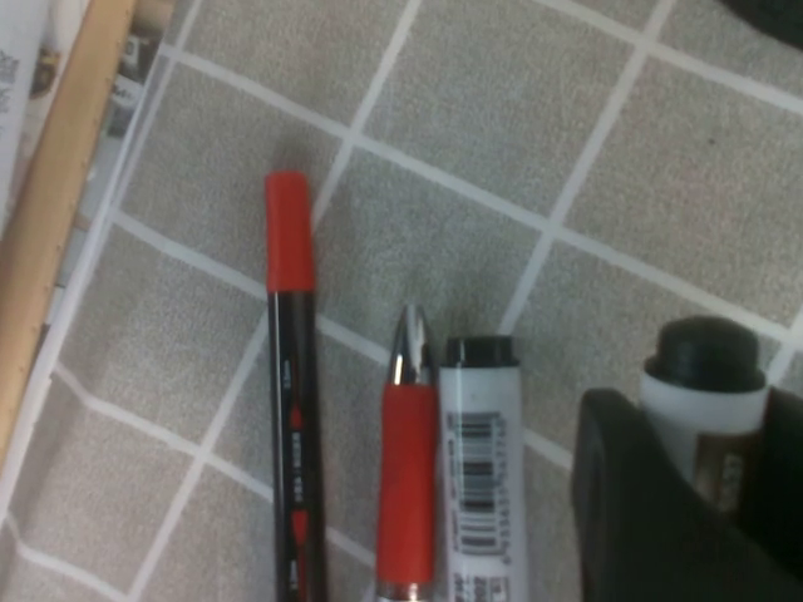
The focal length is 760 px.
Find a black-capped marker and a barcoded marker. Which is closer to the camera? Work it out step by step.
Black-capped marker: at (701, 376), depth ≈ 10.2 cm
Barcoded marker: at (482, 478), depth ≈ 14.2 cm
Depths: 10.2 < 14.2
Answer: black-capped marker
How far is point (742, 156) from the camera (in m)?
0.145
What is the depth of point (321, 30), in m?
0.170
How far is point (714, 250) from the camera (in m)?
0.146
